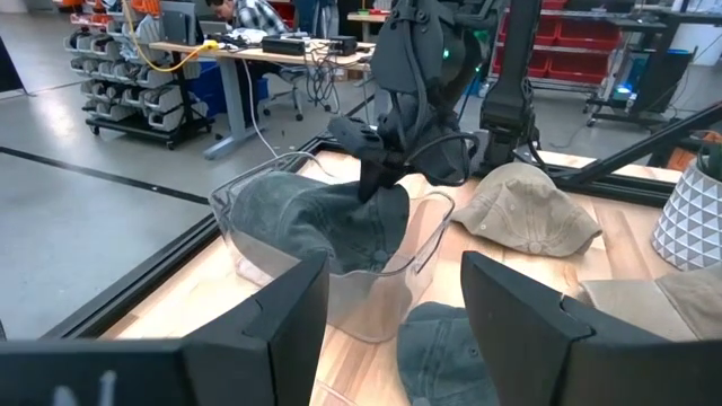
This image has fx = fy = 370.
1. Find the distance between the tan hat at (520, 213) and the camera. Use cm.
~54.1 cm.
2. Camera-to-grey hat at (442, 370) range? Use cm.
~32.5 cm.
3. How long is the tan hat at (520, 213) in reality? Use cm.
~17.9 cm.
